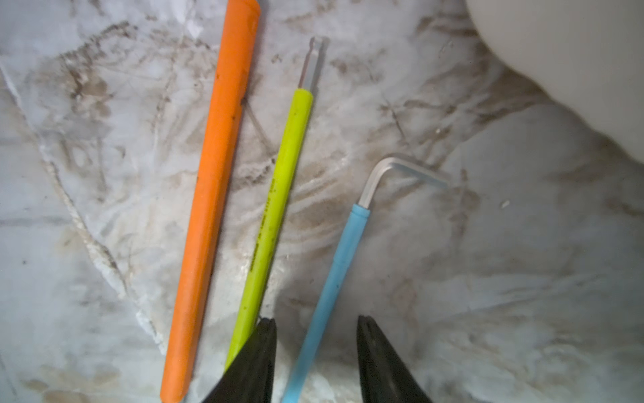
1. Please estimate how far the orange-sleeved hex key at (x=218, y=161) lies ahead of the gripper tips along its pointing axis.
Approximately 2.2 cm.
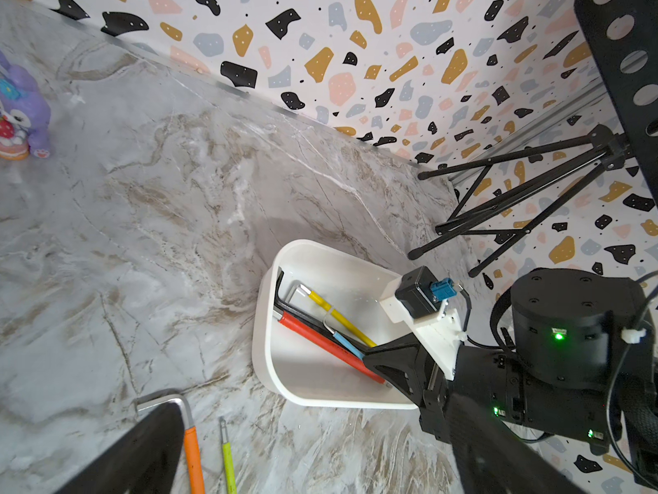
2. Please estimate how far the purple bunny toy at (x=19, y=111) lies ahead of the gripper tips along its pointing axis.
Approximately 17.9 cm.
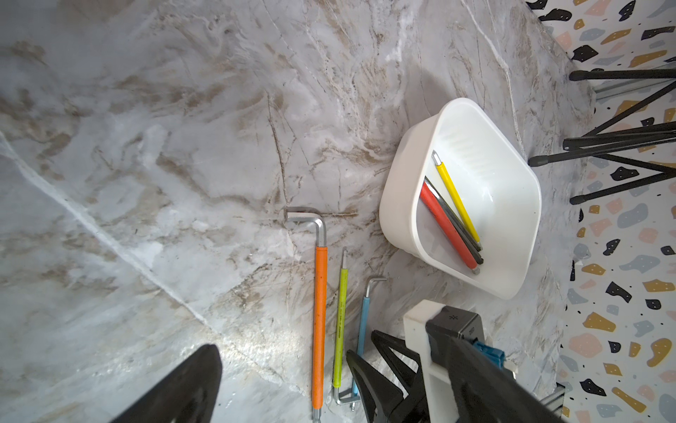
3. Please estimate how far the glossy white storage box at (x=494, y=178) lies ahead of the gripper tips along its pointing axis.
Approximately 27.0 cm.
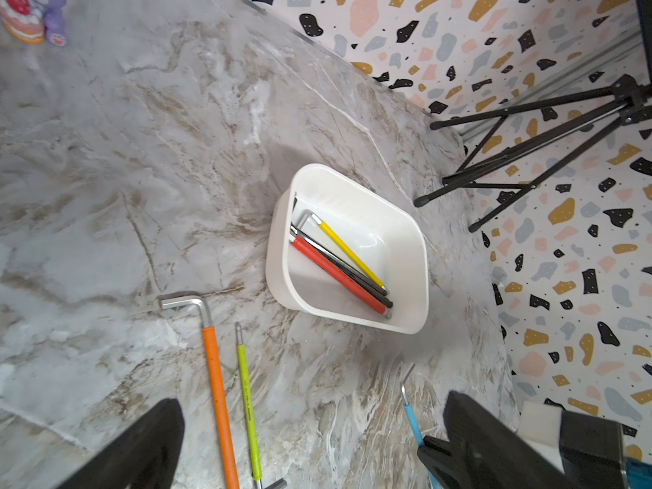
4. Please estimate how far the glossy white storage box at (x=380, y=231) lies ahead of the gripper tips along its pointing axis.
Approximately 34.1 cm.
